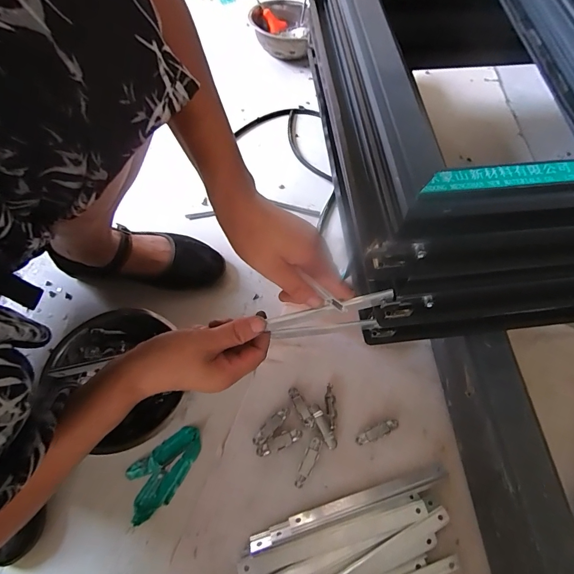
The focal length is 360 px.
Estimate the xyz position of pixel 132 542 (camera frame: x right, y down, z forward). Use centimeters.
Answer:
(-17.9, 30.1, 41.4)

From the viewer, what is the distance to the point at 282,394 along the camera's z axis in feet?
1.574

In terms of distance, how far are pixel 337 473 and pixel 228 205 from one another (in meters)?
0.345

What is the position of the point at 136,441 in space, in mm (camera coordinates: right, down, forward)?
(-174, 183, 422)

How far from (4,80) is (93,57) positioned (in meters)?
0.042

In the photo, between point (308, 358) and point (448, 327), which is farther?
point (308, 358)

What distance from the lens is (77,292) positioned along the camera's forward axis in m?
0.589

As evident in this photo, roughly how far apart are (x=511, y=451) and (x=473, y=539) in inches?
5.29

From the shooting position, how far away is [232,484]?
16.96 inches

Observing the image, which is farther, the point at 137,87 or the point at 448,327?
the point at 448,327

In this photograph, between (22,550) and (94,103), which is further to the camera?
(22,550)

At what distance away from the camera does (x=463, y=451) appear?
1.398ft

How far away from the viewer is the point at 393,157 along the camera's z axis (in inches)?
11.39

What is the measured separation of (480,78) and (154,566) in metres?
1.066

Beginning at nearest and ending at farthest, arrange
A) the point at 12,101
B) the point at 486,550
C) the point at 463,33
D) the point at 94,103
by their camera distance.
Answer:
the point at 12,101 → the point at 94,103 → the point at 486,550 → the point at 463,33

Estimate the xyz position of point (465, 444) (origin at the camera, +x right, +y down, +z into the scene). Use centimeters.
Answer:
(22.5, 19.9, 42.0)

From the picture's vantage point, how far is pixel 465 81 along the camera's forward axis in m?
0.814

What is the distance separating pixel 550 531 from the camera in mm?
307

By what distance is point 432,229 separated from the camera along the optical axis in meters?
0.276

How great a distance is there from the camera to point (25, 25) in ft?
0.586

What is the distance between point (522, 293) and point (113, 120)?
377 mm

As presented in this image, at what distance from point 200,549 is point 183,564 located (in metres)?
0.023

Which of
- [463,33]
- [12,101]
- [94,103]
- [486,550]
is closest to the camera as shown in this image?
[12,101]
